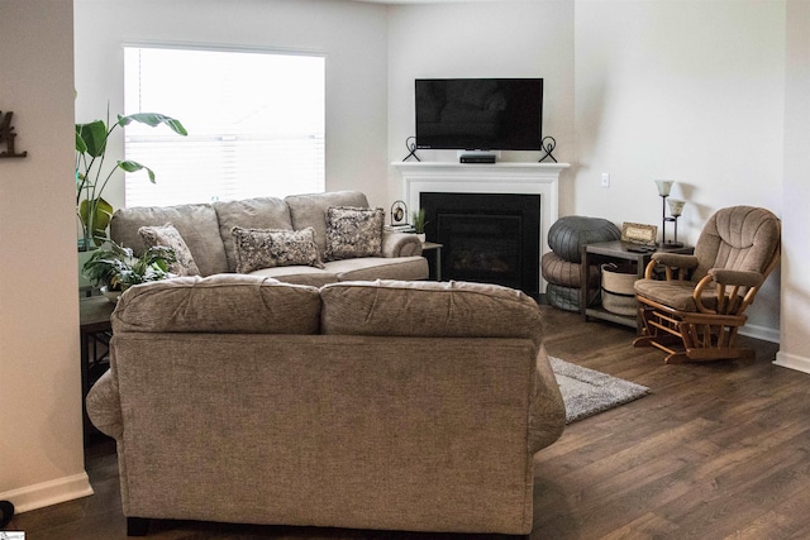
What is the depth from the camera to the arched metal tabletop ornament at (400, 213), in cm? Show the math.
Edges: (399, 200), (399, 225)
Actual size across the line of sight ≈ 22.9 cm
Size in the image = 225 − 200 = 25 px
Focal length ≈ 840 px
Depth = focal length × actual size / size in the image = 840 × 22.9 / 25 = 769.4 cm
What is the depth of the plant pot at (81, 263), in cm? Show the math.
Edges: (85, 250), (85, 287)
Actual size across the line of sight ≈ 21.1 cm
Size in the image = 287 − 250 = 37 px
Depth = focal length × actual size / size in the image = 840 × 21.1 / 37 = 479.0 cm
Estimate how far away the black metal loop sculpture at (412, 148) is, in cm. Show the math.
Edges: (409, 136), (409, 161)
Actual size across the line of sight ≈ 22.1 cm
Size in the image = 161 − 136 = 25 px
Depth = focal length × actual size / size in the image = 840 × 22.1 / 25 = 742.6 cm
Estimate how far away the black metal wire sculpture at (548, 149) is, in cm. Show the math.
Edges: (548, 135), (548, 161)
Actual size across the line of sight ≈ 21.9 cm
Size in the image = 161 − 135 = 26 px
Depth = focal length × actual size / size in the image = 840 × 21.9 / 26 = 707.5 cm
